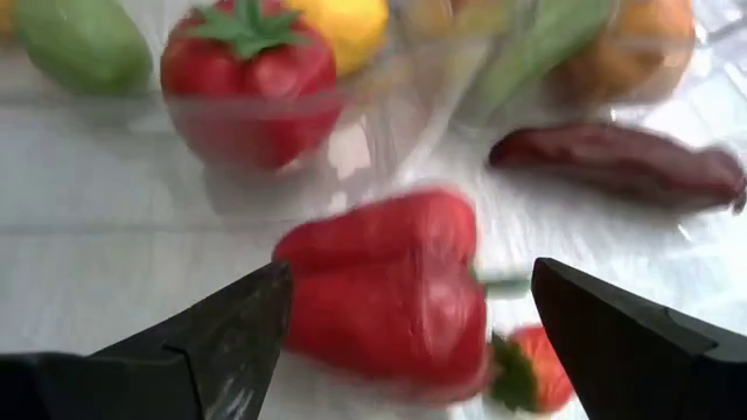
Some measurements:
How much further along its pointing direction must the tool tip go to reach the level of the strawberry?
1.4 centimetres
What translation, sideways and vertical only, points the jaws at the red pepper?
Left 0.6 centimetres / down 0.5 centimetres
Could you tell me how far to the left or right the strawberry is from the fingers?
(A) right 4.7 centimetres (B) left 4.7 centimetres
A
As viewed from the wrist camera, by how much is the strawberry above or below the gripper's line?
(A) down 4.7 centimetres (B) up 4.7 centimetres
A
